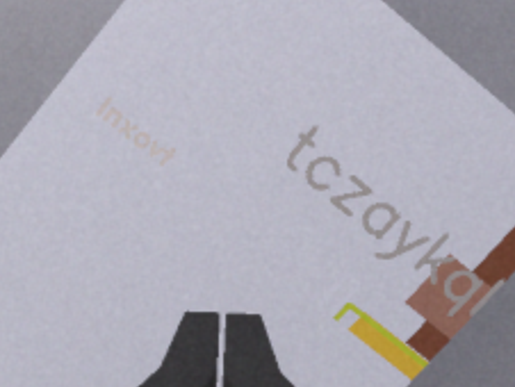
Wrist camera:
In this image, the depth of the book at (210, 199) is roughly 223mm.
Taking depth into account, the book at (210, 199) and the spot at pixel (470, 47) are 91mm apart.
Measured in 3D, the distance from the spot at pixel (285, 146) to the spot at pixel (242, 244) is 32mm.
Seen from the camera, the spot at pixel (285, 146) lies at a depth of 219mm.
The estimated depth of the spot at pixel (242, 244) from the camera is 227mm.
The camera is separated from the spot at pixel (87, 194) by 223mm.
The distance between the lens and the spot at pixel (463, 292) is 231mm.
